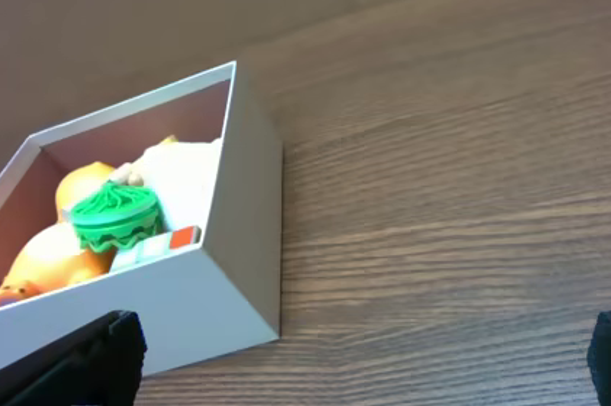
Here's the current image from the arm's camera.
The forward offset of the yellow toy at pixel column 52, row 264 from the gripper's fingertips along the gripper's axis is 16.8 centimetres.
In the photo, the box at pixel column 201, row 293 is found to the left of the gripper.
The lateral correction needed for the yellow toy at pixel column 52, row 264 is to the left.
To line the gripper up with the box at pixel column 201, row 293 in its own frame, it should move 8.3 centimetres to the left and 9.0 centimetres down.
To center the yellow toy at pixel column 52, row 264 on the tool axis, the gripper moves 19.4 centimetres to the left and 10.7 centimetres down.
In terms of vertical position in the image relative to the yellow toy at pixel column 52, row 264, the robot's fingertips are further down.
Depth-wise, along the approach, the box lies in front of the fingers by 12.1 centimetres.
